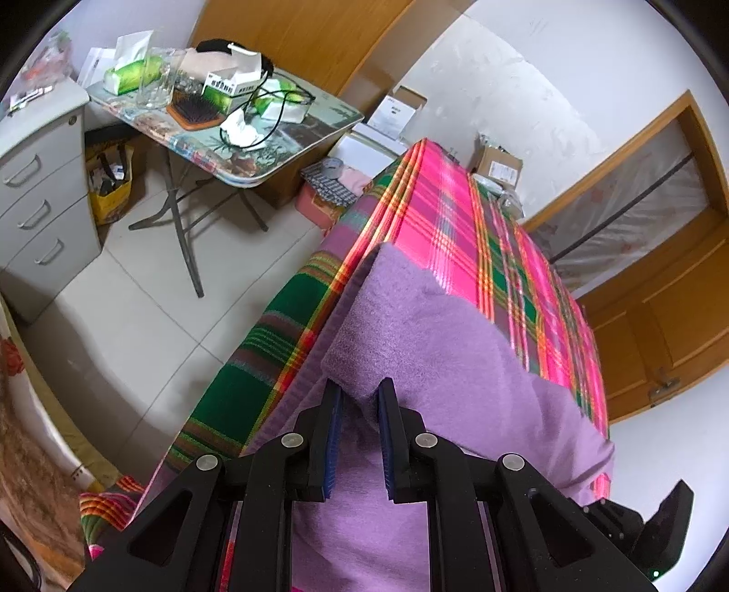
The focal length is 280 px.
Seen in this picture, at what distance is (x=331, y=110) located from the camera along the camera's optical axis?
2.052 ft

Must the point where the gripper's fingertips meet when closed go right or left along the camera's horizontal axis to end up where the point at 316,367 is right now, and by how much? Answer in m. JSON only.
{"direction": "left", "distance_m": 0.025}

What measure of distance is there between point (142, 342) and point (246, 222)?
24.46 inches

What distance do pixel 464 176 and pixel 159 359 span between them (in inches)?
36.04

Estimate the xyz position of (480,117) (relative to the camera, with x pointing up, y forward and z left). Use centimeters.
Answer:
(92.2, 100.0, -55.5)

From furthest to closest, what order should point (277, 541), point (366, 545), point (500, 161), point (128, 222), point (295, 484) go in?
1. point (500, 161)
2. point (128, 222)
3. point (366, 545)
4. point (295, 484)
5. point (277, 541)

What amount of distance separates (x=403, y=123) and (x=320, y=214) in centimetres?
57.5

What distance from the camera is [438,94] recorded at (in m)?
1.001

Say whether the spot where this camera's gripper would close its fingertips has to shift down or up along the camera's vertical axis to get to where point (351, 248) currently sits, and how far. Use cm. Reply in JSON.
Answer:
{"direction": "up", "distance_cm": 8.5}

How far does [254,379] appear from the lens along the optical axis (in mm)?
135

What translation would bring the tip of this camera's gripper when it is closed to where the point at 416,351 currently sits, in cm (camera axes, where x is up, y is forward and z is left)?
(1.5, 1.1, -2.7)

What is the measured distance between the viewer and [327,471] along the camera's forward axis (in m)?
0.069

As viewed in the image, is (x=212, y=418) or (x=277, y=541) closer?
(x=277, y=541)

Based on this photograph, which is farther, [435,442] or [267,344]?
[267,344]

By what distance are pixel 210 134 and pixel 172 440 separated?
0.735 metres

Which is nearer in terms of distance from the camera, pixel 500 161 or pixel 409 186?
pixel 409 186

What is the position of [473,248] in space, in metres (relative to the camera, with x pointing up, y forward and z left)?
(0.084, 0.342, -0.144)

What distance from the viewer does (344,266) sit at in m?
0.203

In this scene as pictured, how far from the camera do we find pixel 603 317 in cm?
129.3

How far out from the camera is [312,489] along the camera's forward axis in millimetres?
62

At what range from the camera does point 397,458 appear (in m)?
0.073

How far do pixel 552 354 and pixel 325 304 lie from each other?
37.5cm

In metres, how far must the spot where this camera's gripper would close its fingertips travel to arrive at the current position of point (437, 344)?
0.050

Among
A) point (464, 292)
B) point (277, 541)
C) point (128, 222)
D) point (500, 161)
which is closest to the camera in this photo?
point (277, 541)

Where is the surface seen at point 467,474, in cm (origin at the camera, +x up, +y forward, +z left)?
(-4.2, 6.1, -2.7)

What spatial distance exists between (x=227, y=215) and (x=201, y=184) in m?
0.186

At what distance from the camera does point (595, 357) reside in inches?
22.64
